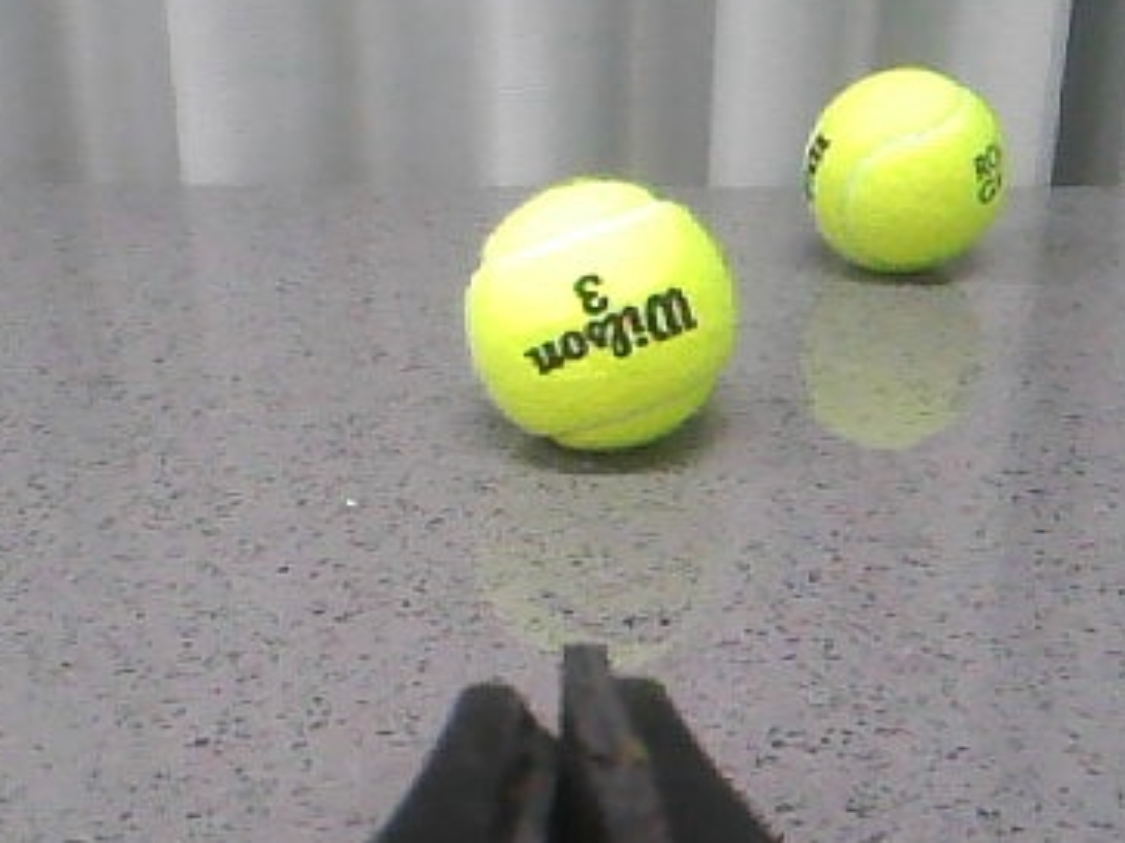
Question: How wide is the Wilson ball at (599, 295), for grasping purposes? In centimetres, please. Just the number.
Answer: 7

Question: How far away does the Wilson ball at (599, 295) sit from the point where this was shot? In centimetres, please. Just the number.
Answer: 36

